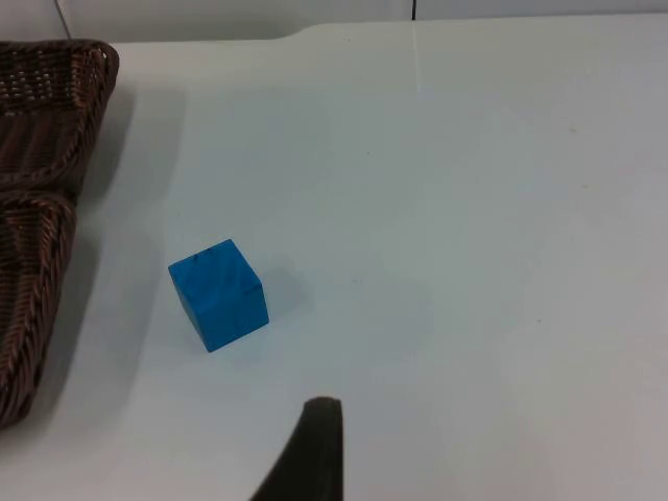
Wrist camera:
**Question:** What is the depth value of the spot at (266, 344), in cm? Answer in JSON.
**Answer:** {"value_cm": 45.6}

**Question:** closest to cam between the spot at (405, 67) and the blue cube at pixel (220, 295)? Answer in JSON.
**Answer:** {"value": "blue cube at pixel (220, 295)"}

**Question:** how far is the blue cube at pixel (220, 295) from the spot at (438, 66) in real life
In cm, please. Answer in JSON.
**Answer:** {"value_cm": 38.0}

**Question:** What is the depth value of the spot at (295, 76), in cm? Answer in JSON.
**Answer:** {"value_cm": 66.1}

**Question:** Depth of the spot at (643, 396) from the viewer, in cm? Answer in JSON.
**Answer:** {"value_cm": 42.0}

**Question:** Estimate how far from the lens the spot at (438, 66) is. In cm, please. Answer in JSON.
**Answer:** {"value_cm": 66.5}

